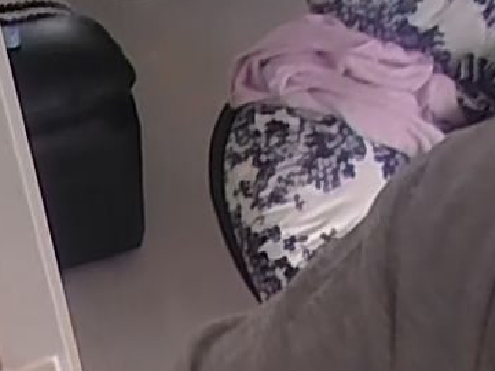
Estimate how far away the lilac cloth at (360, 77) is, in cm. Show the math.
Edge pixels: (238, 57), (463, 120)
Real size ≈ 38.5 cm
Size in pixels = √((463 − 238)² + (120 − 57)²) = 234 px
Focal length ≈ 890 px
Depth = focal length × real size / size in pixels = 890 × 38.5 / 234 = 146.4 cm
